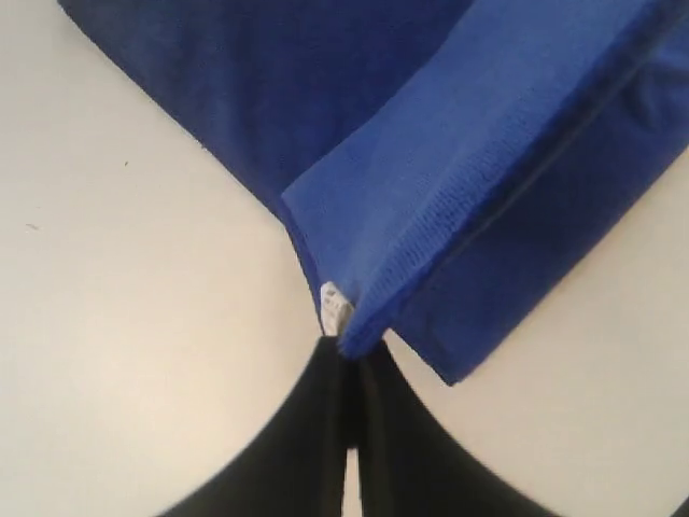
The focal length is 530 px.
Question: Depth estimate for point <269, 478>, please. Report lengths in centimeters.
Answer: It's about 6.7 cm away.

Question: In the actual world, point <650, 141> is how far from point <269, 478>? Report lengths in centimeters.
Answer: Somewhere around 33.6 cm.

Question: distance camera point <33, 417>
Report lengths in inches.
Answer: 11.9 in from the camera.

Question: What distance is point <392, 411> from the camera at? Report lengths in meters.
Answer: Close to 0.084 m.

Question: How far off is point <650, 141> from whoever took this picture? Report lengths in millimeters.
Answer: It's about 325 mm away.

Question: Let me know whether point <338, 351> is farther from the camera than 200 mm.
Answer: no

